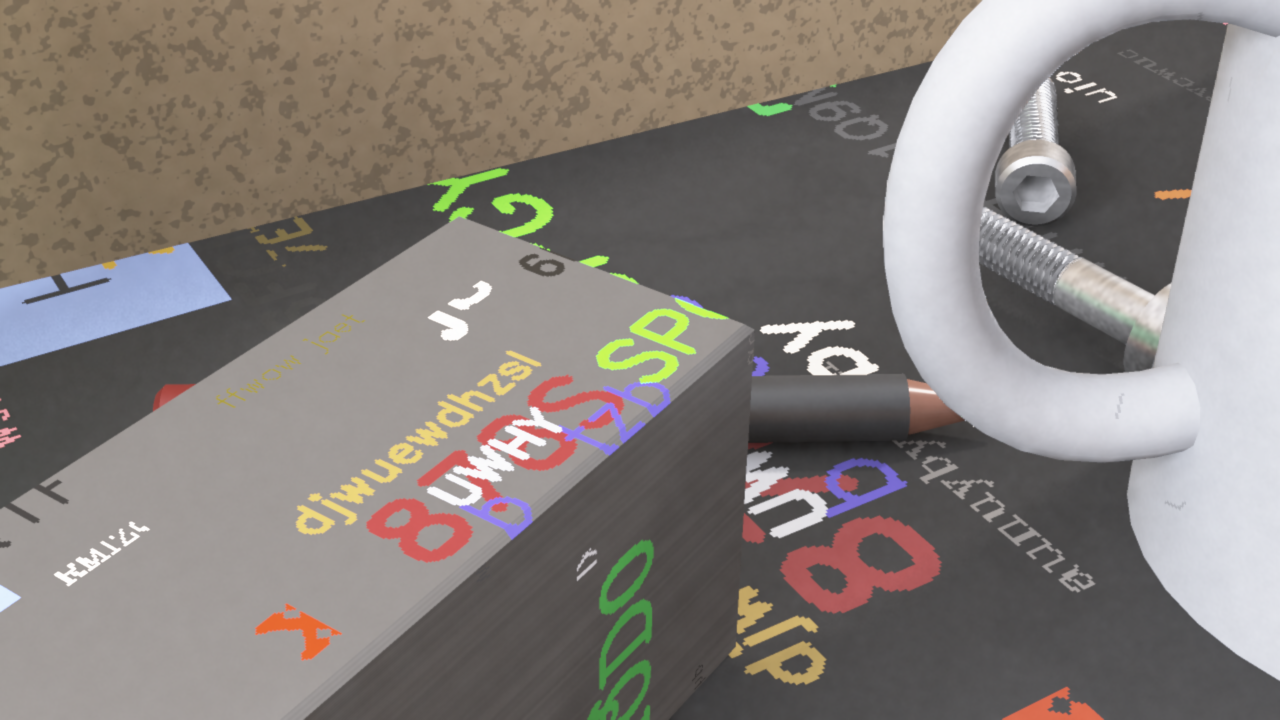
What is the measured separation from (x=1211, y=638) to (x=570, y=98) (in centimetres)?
14.1

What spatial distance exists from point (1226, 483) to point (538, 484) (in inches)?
3.30

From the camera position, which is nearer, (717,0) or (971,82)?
(971,82)

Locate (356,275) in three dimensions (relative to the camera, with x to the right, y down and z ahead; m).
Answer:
(-0.042, -0.013, 0.264)

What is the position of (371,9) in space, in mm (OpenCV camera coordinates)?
(-41, -53, 266)

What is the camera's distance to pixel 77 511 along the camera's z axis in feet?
0.49

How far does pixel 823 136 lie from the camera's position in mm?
302

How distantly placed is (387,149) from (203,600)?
150 millimetres

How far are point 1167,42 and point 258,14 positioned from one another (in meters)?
0.18

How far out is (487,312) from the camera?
0.572ft

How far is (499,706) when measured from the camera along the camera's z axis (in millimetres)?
156

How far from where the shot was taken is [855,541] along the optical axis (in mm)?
215

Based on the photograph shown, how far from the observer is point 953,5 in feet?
1.06

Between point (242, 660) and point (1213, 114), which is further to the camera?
point (1213, 114)

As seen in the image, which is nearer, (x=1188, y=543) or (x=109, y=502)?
(x=109, y=502)

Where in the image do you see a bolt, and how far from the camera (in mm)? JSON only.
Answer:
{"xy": [1036, 165], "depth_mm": 271}

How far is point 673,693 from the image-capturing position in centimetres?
18.8

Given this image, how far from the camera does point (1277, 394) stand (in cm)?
18.3
